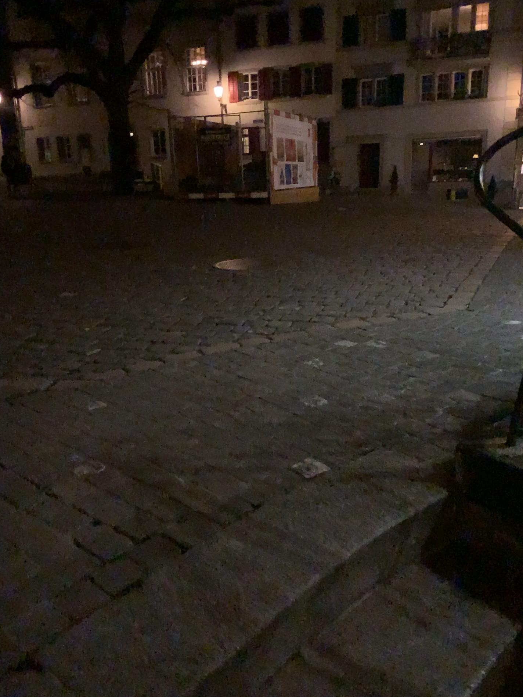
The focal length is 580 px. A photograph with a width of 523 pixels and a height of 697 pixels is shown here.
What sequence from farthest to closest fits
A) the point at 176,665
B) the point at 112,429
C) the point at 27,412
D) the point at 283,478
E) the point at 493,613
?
the point at 27,412, the point at 112,429, the point at 283,478, the point at 493,613, the point at 176,665

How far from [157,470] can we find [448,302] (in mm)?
2558

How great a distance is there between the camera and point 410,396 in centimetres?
232

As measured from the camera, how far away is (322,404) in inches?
91.2

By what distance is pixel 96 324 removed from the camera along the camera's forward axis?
3.78 m

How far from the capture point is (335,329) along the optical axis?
11.0ft

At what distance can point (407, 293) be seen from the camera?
13.4 feet

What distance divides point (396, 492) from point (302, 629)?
508 mm

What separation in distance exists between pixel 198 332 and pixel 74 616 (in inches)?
91.9

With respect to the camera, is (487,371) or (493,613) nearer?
(493,613)

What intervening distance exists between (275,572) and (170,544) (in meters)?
0.28

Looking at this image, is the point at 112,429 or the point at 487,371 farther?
the point at 487,371

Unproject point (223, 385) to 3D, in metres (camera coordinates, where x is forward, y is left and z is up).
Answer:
(2.58, 0.17, -0.16)

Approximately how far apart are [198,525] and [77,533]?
1.02ft

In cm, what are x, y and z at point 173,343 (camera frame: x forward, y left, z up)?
(328, 49, 3)

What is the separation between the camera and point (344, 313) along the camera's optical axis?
3.70 m

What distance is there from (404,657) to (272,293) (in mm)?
3228

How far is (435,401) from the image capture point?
224cm

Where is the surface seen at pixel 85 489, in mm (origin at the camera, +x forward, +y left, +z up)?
(1733, 521, -417)

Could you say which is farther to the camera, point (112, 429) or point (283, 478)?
point (112, 429)

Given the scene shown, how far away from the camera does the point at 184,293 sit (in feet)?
14.8

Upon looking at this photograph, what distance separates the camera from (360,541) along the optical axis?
146cm

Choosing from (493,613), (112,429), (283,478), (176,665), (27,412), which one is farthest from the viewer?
(27,412)
